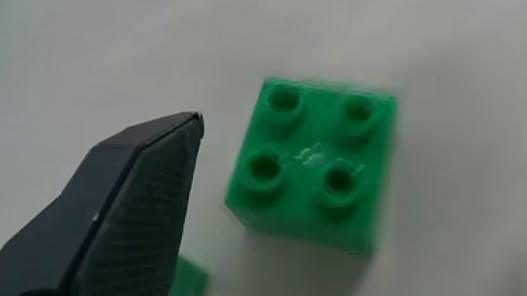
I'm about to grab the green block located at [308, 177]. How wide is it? 0.033 metres
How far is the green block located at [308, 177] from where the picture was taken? 0.120 metres
